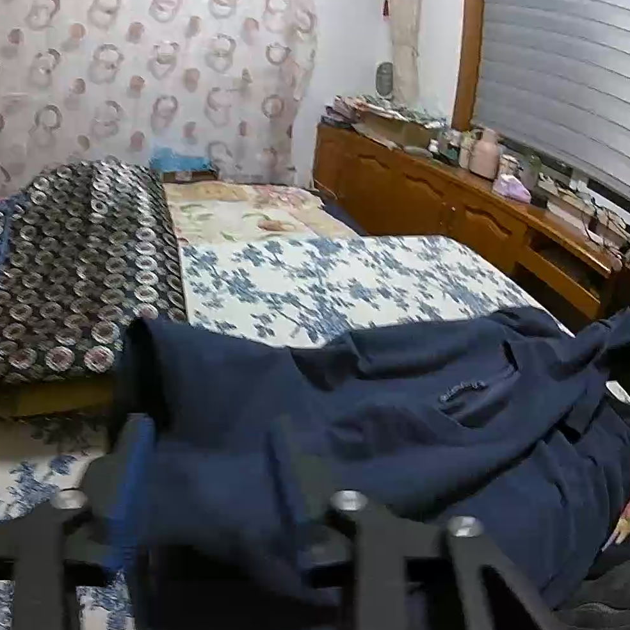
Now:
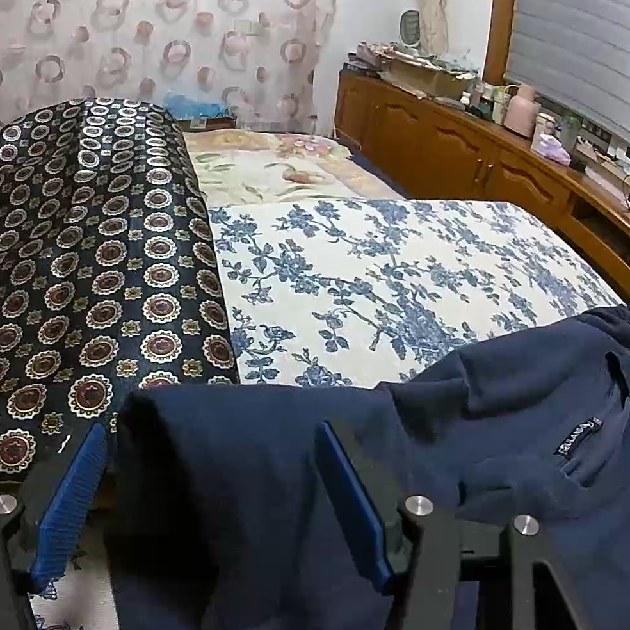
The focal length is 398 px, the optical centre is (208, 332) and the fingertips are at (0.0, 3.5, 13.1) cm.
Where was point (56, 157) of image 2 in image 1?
[76, 204]
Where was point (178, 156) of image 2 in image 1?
[159, 207]
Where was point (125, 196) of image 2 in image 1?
[124, 232]
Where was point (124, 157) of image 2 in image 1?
[123, 206]
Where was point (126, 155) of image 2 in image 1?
[125, 205]
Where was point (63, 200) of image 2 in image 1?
[81, 232]
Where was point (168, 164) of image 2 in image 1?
[152, 212]
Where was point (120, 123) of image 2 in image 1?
[119, 181]
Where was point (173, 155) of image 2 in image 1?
[156, 206]
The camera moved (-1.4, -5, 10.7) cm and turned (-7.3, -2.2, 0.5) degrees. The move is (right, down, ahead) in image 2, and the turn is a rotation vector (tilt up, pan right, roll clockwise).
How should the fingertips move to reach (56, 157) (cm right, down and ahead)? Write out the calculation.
In image 1: (76, 204)
Lens distortion: too large to triangulate
Depth by eye: about 23.4 cm
Right of the camera: about -10.2 cm
Down from the camera: about -11.7 cm
Offset = (right, down, depth) - fingertips = (-10.2, -11.7, 23.4) - (0.0, 3.5, 13.1) = (-10.2, -15.2, 10.3) cm
Between the fingers? no
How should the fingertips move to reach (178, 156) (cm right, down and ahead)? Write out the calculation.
In image 1: (159, 207)
Lens distortion: too large to triangulate
Depth by eye: about 24.4 cm
Right of the camera: about -2.0 cm
Down from the camera: about -11.6 cm
Offset = (right, down, depth) - fingertips = (-2.0, -11.6, 24.4) - (0.0, 3.5, 13.1) = (-2.0, -15.1, 11.3) cm
Between the fingers? no
